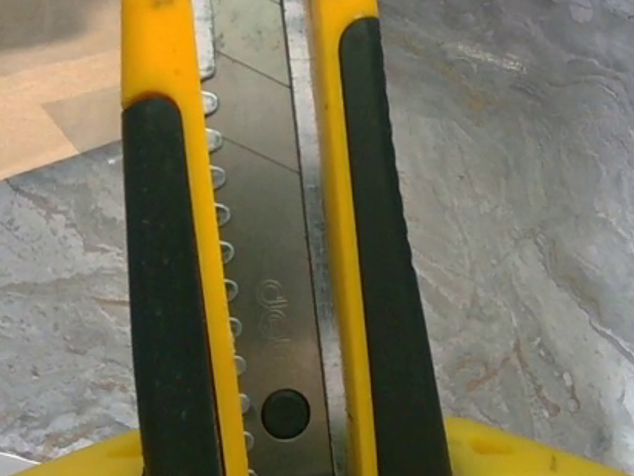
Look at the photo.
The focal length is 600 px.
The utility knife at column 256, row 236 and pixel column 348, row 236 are 14 mm apart.
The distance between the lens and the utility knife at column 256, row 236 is 74 mm.
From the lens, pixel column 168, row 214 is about 61 mm away.
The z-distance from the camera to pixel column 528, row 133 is 264 mm.
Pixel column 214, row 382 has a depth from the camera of 63 mm.
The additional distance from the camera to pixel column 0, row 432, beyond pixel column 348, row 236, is 156 mm.
